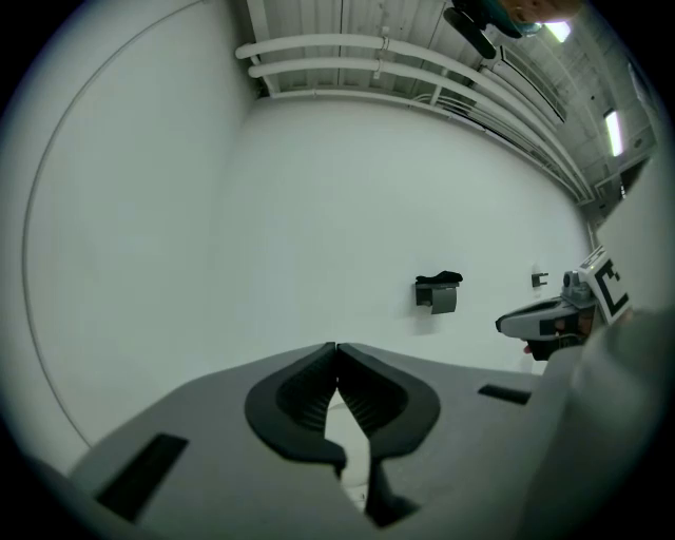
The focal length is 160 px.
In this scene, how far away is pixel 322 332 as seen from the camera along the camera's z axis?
0.66 m

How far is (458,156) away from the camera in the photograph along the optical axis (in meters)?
0.91

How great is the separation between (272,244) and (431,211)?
2.847 feet

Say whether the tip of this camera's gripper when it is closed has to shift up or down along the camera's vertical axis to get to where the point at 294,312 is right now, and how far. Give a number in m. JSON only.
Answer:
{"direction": "down", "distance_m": 0.152}

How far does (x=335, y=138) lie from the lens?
2.848 feet

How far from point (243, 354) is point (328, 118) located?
61.72 inches

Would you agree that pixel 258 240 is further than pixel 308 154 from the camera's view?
No

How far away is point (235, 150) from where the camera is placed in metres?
0.84

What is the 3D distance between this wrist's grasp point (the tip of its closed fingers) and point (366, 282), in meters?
0.61

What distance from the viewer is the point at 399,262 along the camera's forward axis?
0.73m

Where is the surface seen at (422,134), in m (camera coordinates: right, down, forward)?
(0.661, -1.016, 0.926)

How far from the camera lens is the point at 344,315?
68.0 centimetres

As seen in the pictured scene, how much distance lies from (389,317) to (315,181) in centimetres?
78.4

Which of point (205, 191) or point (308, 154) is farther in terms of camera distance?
point (308, 154)

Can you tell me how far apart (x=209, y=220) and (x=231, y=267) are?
1.011 feet

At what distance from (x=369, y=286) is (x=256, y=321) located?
1.768 ft

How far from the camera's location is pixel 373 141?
876 millimetres

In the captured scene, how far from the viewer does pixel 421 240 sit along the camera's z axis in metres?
0.76

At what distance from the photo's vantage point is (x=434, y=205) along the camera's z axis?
80.0 centimetres

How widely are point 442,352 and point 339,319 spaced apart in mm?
560

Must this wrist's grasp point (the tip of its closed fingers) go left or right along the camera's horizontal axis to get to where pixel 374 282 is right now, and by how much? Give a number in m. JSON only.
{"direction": "right", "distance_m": 0.168}

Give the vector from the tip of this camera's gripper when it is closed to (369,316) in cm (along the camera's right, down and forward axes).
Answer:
(14.0, 17.3, 57.2)

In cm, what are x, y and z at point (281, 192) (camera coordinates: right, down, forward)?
(-29.4, -39.4, 77.9)

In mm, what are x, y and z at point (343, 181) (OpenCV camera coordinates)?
(38, -457, 802)
